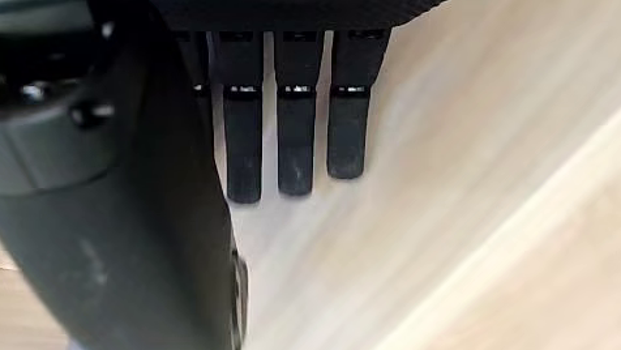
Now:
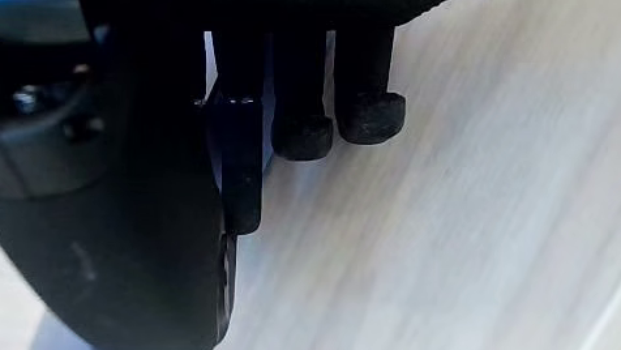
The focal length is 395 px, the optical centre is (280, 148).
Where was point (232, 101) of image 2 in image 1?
moved
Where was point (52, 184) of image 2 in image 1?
on the gripper
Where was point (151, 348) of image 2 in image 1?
on the gripper
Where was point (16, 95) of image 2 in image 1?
on the gripper
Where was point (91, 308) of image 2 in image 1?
on the gripper
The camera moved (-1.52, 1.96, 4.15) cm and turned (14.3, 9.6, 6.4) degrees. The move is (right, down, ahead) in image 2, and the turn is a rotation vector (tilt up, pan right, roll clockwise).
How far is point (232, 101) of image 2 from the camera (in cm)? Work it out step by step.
Same point in image 1: it moved, so can't triangulate
Depth by eye ~ 11.9 cm
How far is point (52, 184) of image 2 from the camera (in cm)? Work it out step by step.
Same point in image 1: it moves with the camera, so can't triangulate
Depth by eye ~ 4.6 cm
